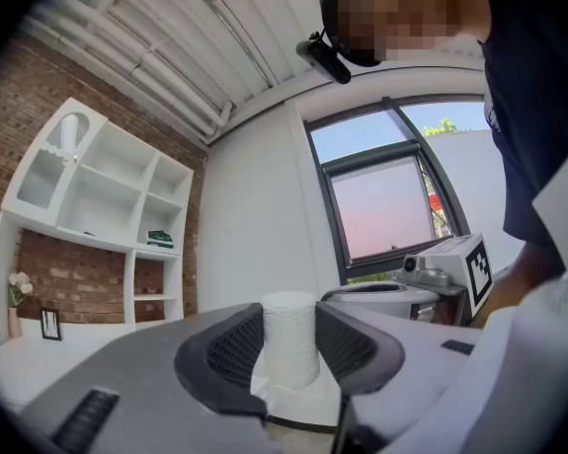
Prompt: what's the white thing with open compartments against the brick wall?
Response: It's a white shelving unit.

Prompt: From the camera, how far is the spot at column 316, row 113?
Response: roughly 1487 millimetres

Prompt: In this picture, how far from the camera is the spot at column 230, row 193?
Response: roughly 1319 millimetres

Prompt: Is it the case that the spot at column 267, row 229 is closer to the camera than the cylinder located at column 289, row 339? (yes/no)
Response: no

Prompt: Measure the cylinder located at column 289, row 339 to the spot at column 267, row 229, straight line.
Response: roughly 949 millimetres

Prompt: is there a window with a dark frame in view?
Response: Yes, there is.

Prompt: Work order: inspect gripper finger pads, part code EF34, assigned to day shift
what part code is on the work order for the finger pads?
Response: EF34

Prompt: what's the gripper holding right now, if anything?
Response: It's holding a white cylindrical object between its two black fingers.

